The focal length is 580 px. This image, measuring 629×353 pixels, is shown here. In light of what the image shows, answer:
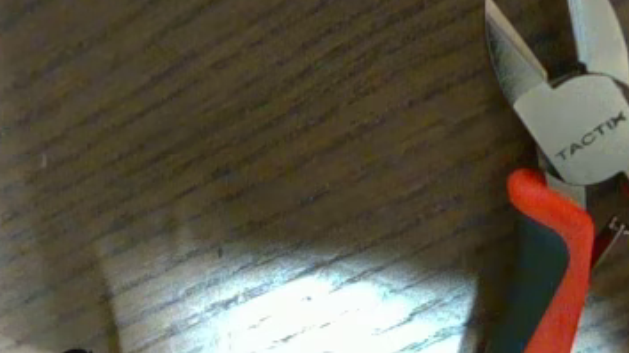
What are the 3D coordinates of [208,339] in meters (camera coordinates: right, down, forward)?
(-0.018, 0.028, 0.101)

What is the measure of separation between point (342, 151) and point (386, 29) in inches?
0.76

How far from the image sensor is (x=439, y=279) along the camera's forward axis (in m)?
0.09

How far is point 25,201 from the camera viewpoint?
0.10m

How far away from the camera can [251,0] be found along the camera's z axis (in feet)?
0.27

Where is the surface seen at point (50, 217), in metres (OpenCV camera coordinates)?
(-0.042, 0.007, 0.097)

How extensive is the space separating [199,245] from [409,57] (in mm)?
45

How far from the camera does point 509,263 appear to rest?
0.09 meters

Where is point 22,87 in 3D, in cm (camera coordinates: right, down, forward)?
(-4.4, -1.3, 9.1)

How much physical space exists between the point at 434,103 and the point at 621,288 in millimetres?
44

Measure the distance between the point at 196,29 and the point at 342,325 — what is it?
5.3cm

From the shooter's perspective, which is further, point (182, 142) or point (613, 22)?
point (182, 142)

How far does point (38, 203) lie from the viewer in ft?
0.32

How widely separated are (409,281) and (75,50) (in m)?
0.06

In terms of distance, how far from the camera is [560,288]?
78 mm

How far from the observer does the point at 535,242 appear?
0.259 ft

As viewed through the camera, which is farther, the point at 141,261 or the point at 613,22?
the point at 141,261

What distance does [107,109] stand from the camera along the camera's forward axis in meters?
0.09

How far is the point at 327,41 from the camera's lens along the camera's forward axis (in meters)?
0.08
